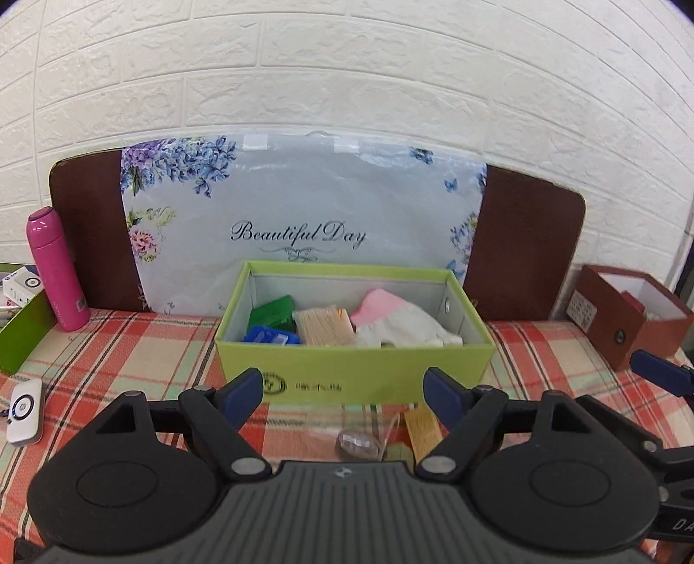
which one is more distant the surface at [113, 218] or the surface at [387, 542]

surface at [113, 218]

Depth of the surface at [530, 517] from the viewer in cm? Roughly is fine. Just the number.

4

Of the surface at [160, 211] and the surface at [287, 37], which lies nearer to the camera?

surface at [287, 37]

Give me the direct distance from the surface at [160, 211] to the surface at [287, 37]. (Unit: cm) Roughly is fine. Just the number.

27

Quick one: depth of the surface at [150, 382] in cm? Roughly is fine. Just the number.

32

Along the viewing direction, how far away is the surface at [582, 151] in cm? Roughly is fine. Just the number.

37

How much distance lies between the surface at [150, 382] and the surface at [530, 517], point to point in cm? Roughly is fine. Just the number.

39

